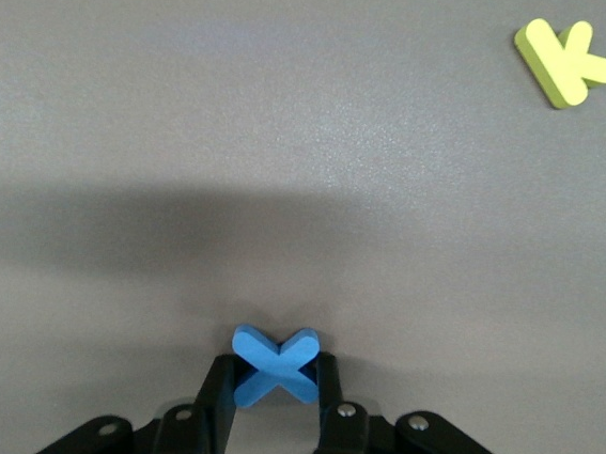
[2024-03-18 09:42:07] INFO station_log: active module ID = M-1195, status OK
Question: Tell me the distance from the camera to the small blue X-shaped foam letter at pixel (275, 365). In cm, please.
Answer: Approx. 14.1 cm

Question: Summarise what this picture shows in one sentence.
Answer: A black gripper holds a blue X-shaped letter over a plain grey surface, with a yellow letter K lying at the upper right.

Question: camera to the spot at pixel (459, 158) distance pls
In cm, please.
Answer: Approx. 14.9 cm

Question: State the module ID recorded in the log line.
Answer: The module ID is M-1195.

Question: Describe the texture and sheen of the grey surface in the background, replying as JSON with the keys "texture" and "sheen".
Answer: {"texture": "finely speckled", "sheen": "slightly glossy"}

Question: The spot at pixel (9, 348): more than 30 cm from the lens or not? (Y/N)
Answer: N

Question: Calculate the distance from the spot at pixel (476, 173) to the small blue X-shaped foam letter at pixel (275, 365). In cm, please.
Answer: Approx. 9.9 cm

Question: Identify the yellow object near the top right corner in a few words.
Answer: A foam letter K

